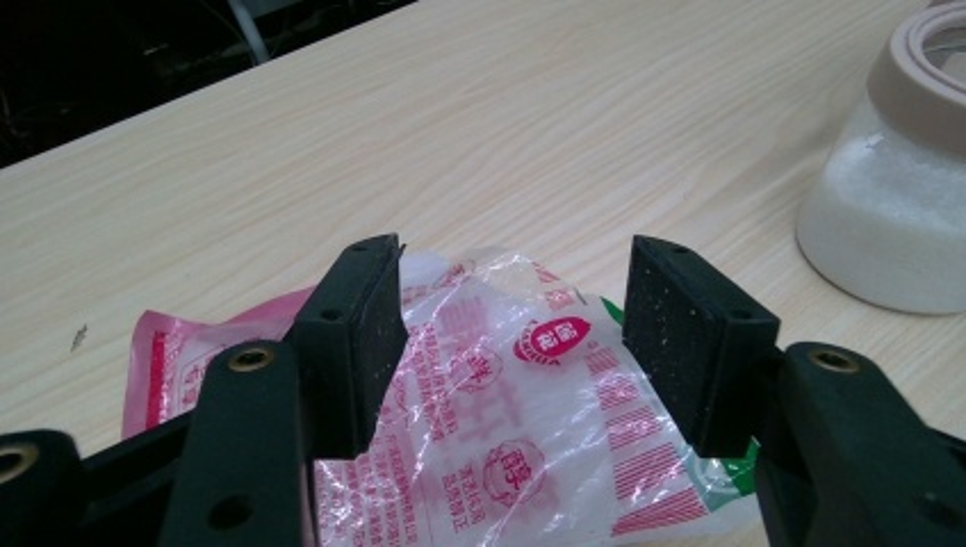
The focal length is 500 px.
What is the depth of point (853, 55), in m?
0.33
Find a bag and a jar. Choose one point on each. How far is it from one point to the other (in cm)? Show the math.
Bag: at (513, 377), depth ≈ 17.3 cm
Jar: at (901, 217), depth ≈ 17.7 cm
Offset across the image ≈ 15.1 cm
Depth offset = 17.7 - 17.3 = 0.4 cm
Straight-line distance = √(offset across the image² + depth offset²) = √(15.1² + 0.4²) = 15.1 cm
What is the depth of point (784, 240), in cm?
23.7
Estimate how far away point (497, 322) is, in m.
0.19
